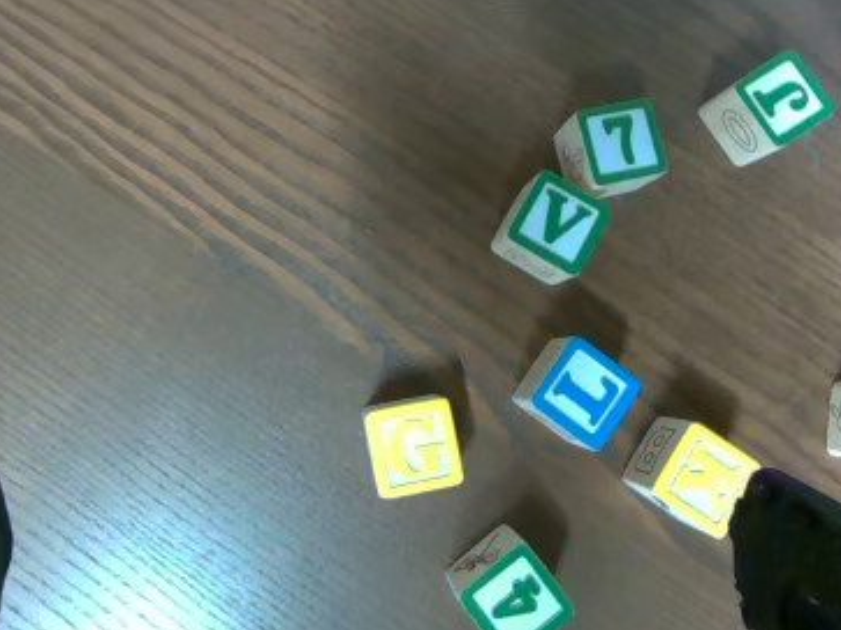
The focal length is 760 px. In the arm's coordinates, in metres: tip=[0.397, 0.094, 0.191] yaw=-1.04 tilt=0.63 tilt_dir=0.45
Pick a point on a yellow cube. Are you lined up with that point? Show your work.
Yellow cube: pixel (408, 425)
Spot straight below the gripper: (329, 426)
Offset right in the picture: about 0.027 m
Offset up in the picture: about 0.002 m
Picture right, in the arm's axes = (cos(yaw), sin(yaw)) = (cos(-1.04), sin(-1.04)) = (0.506, -0.862)
Picture up, in the arm's axes = (-sin(yaw), cos(yaw)) = (0.862, 0.506)
Move = offset right * picture right + offset up * picture up = 0.027 * (0.506, -0.862) + 0.002 * (0.862, 0.506) = (0.015, -0.022) m
Target = tip + move = (0.397, 0.094) + (0.015, -0.022) = (0.412, 0.072) m
Length of the move = sqrt(0.015^2 + (-0.022)^2) = 0.027 m
Lined up (within 0.02 m)? 0.027 >= 0.02, so no
